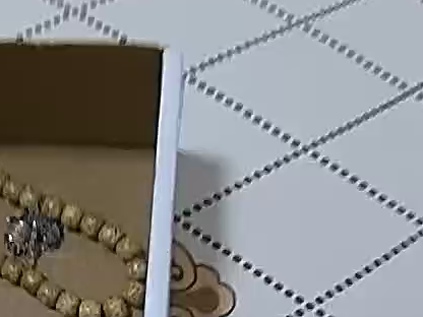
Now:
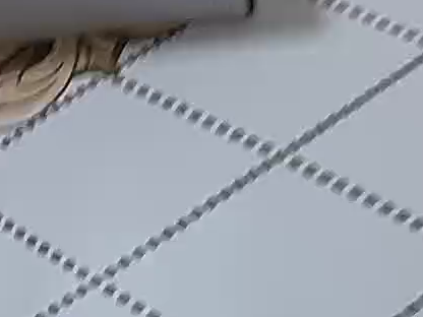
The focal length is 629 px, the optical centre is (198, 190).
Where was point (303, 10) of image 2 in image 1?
out of view
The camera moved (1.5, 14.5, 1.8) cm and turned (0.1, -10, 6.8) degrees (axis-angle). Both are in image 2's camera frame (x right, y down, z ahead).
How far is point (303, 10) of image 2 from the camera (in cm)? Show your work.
In image 1: out of view, so can't triangulate
Estimated depth ≈ 19.7 cm
